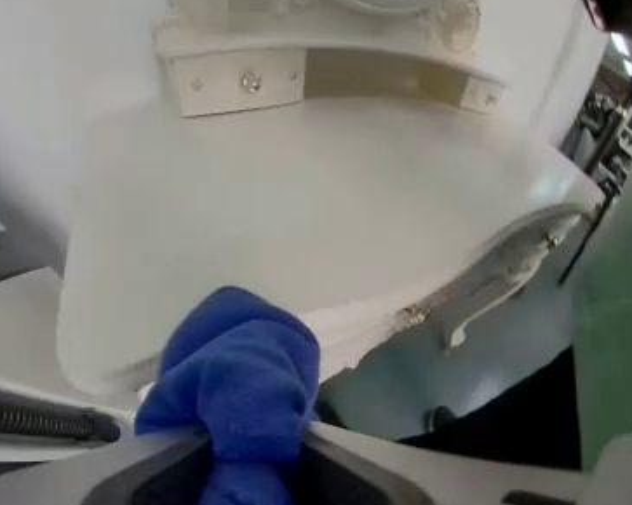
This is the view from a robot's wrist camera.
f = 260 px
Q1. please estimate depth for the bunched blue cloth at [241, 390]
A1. Approximately 8.2 cm

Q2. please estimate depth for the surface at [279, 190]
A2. Approximately 23.0 cm

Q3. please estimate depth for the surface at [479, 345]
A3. Approximately 109.5 cm

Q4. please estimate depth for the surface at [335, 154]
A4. Approximately 29.0 cm

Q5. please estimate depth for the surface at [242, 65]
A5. Approximately 28.6 cm

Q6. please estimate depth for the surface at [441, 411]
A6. Approximately 86.7 cm

